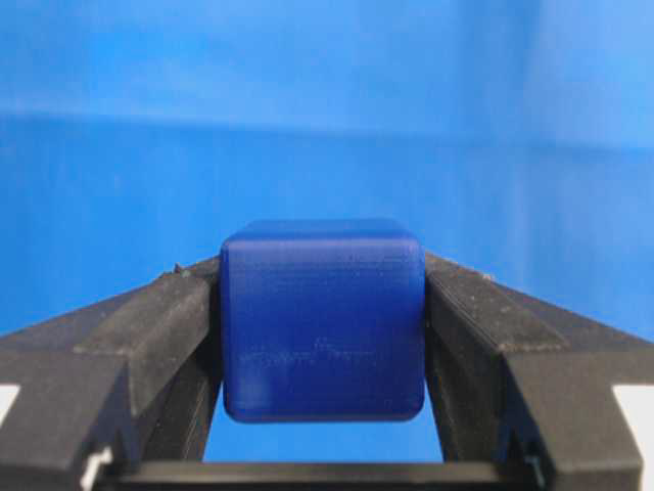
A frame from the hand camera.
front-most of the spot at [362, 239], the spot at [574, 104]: The spot at [362, 239]
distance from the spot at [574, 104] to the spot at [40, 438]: 40.3 centimetres
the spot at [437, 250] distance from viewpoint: 40.5 centimetres
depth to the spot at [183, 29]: 41.0 centimetres
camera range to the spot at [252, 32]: 41.2 centimetres
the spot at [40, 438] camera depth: 8.9 centimetres
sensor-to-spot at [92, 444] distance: 8.8 centimetres
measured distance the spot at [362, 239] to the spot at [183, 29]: 32.1 centimetres
